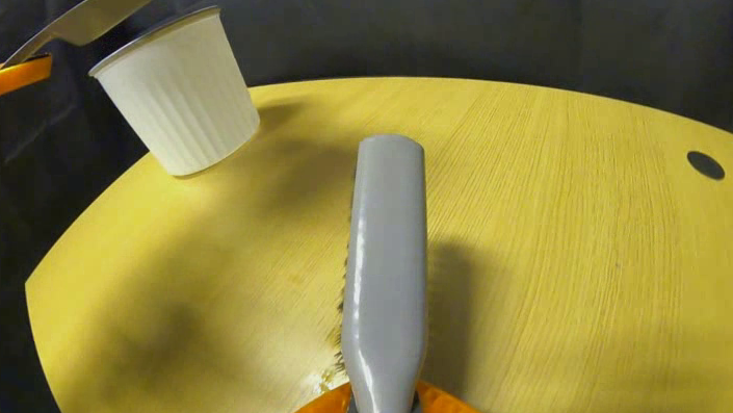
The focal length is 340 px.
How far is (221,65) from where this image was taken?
0.283m

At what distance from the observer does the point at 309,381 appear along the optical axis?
0.142m

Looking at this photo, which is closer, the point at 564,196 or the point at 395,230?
the point at 395,230

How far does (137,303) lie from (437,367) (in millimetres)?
227

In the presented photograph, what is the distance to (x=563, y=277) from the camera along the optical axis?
15.5 cm

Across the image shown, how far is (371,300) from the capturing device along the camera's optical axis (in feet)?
0.341

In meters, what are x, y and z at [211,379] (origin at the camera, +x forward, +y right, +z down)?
(0.151, -0.091, 0.108)

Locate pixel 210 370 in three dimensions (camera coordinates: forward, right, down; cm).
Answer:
(15.5, -9.3, 10.4)

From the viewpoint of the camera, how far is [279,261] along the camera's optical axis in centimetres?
20.7

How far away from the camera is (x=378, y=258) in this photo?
112 millimetres

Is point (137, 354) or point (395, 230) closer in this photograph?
point (395, 230)

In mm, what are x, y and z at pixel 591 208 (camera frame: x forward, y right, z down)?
(185, 148, -2)

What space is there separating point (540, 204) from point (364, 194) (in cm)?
13.3

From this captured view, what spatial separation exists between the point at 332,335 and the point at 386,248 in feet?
0.256

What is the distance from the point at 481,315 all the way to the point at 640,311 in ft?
0.307

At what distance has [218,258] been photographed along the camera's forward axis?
22.2 centimetres

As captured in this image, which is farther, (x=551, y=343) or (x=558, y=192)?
(x=558, y=192)

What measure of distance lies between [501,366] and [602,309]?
0.066m

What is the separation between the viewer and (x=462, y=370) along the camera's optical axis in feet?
0.430

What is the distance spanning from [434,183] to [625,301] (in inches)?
6.07

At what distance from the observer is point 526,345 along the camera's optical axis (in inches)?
5.21
